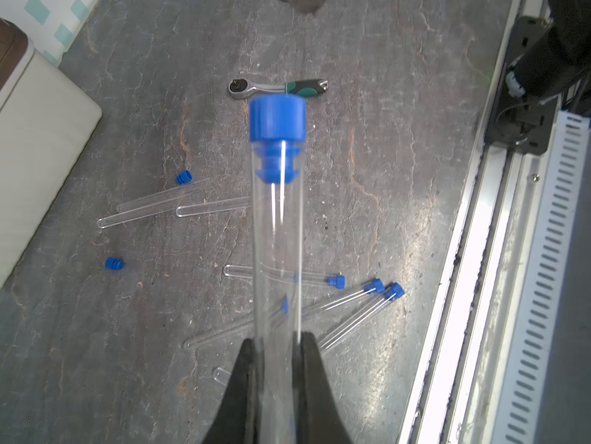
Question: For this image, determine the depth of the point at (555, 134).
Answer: Maybe 35.6 cm.

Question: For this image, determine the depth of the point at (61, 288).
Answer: Maybe 33.7 cm.

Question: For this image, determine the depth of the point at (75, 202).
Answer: Maybe 36.2 cm.

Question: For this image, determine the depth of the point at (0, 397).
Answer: Maybe 31.2 cm.

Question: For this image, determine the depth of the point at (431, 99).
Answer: Maybe 37.5 cm.

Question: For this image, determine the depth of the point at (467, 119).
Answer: Maybe 36.7 cm.

